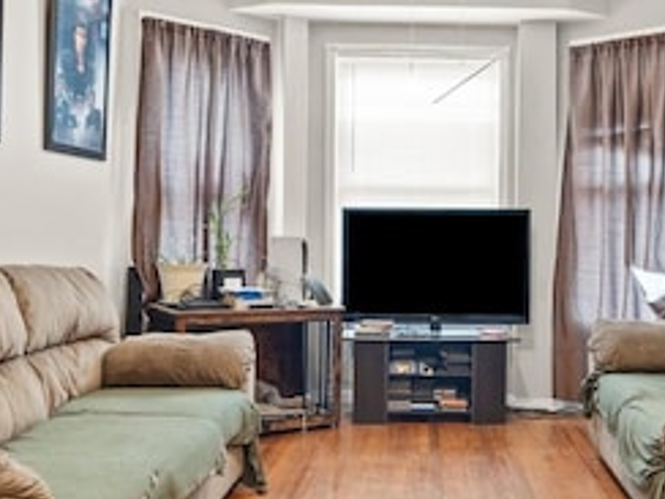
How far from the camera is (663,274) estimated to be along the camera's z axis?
17.6ft

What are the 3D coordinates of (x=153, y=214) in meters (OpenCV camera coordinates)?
(-1.00, -0.21, 5.46)

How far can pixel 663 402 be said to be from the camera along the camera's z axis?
12.2ft

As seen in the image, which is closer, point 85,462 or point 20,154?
point 85,462

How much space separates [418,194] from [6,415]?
341cm

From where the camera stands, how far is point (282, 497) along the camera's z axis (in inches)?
160

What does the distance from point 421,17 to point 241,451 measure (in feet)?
9.73

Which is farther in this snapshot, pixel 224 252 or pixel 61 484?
pixel 224 252

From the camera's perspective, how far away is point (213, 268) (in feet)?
17.7

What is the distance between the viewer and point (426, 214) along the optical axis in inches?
222

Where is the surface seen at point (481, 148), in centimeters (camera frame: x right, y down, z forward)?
(98, -66, 601)

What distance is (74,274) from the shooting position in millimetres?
4212

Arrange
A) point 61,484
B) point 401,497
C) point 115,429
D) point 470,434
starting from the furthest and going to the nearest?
point 470,434 → point 401,497 → point 115,429 → point 61,484

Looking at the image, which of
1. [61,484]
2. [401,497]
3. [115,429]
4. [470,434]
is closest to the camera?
[61,484]

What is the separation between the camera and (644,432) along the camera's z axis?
3.43 m

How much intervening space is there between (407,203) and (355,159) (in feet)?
1.45

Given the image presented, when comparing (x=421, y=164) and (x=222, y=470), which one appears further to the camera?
(x=421, y=164)

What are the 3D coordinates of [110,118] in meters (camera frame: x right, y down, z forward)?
(-1.18, -0.71, 5.14)

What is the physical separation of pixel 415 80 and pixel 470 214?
40.6 inches

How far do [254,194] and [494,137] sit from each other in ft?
5.20

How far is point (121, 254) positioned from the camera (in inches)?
208

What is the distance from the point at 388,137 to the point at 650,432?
10.3 feet

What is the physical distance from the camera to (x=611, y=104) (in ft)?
18.4
